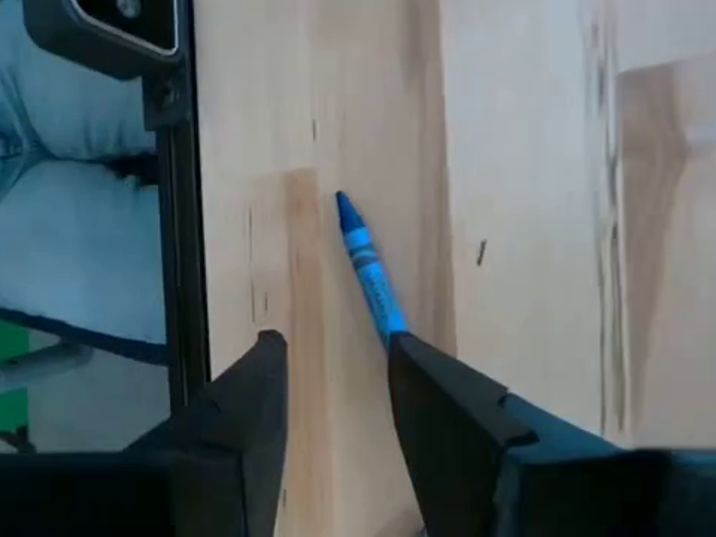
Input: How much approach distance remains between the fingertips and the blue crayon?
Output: 5.4 cm
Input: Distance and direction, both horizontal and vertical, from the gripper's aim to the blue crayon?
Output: right: 0.8 cm, then up: 1.0 cm
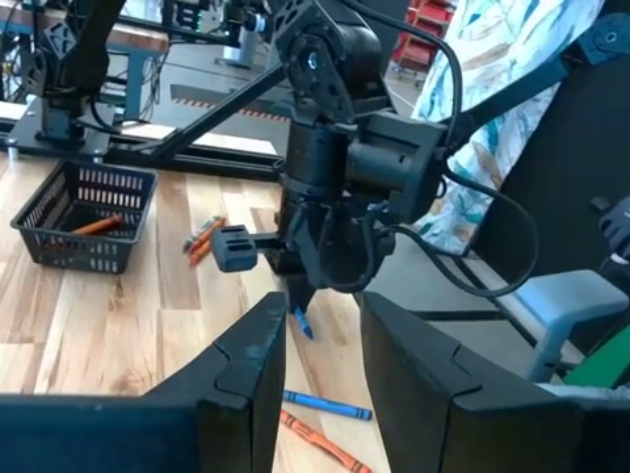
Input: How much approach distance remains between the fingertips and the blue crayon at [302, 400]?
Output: 19.9 cm
